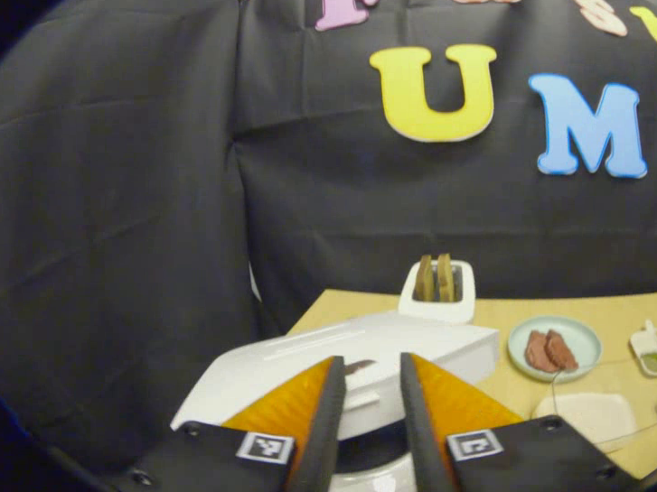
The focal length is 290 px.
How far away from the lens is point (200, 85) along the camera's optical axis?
2.405 feet

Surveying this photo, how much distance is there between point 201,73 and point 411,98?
682mm

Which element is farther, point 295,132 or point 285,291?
point 285,291

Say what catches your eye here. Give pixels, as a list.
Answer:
- rice cooker (366,359)

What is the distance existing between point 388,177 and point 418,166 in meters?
0.093

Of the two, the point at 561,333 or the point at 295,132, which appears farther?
the point at 295,132

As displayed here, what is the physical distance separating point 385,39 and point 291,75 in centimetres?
32.2

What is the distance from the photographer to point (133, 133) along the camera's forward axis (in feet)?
1.956

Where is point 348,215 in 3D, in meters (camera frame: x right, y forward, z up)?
(0.058, 0.847, 0.103)

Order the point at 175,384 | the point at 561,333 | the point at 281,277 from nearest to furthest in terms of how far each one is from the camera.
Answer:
the point at 561,333
the point at 175,384
the point at 281,277

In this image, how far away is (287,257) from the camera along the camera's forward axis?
98.6 centimetres

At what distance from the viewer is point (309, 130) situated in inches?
31.81

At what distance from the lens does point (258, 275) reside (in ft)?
3.523

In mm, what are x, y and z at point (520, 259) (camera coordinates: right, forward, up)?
(537, 680, -49)

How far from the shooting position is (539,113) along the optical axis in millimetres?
514

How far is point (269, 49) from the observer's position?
2.501 feet

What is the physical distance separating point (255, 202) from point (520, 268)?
0.875m

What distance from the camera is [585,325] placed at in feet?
1.442
